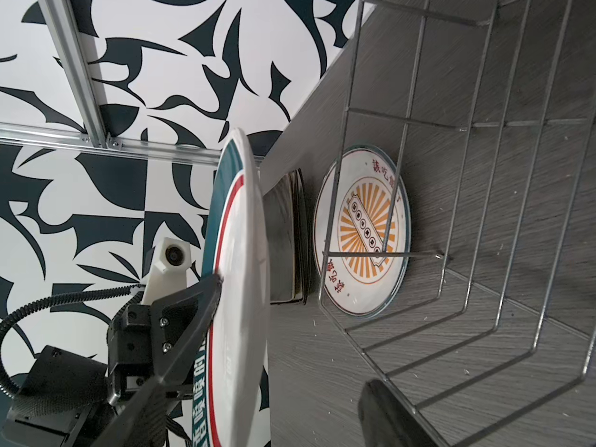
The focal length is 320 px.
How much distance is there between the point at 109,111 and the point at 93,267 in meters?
0.325

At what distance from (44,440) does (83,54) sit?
1.680 ft

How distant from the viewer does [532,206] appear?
0.248 m

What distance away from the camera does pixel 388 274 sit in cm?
37.4

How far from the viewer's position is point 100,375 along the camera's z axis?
28.1 centimetres

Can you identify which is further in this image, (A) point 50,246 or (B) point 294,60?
(A) point 50,246

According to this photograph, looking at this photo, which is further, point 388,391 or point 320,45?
point 320,45

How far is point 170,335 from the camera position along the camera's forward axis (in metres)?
0.246

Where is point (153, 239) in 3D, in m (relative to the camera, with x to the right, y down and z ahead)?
(-0.356, 0.037, 0.746)

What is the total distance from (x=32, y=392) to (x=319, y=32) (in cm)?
54.7

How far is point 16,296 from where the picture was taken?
1.986 ft

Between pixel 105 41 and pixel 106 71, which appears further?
pixel 106 71

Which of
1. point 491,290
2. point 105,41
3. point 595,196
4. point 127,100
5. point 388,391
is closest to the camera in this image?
point 388,391

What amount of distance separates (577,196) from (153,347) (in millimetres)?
312

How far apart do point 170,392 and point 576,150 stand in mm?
322

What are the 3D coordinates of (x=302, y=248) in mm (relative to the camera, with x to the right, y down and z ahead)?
(3, 39, 529)

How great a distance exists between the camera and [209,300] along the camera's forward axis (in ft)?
0.754

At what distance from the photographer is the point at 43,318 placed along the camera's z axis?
0.619 meters

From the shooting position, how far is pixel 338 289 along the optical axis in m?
0.456

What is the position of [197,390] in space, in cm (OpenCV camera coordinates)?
(-7.3, 11.1, 22.3)

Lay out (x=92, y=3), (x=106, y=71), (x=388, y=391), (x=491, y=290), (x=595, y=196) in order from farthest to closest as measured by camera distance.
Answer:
(x=106, y=71) > (x=92, y=3) > (x=491, y=290) > (x=595, y=196) > (x=388, y=391)

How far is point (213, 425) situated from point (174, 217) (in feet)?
2.188

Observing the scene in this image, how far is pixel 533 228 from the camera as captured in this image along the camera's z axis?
9.74 inches
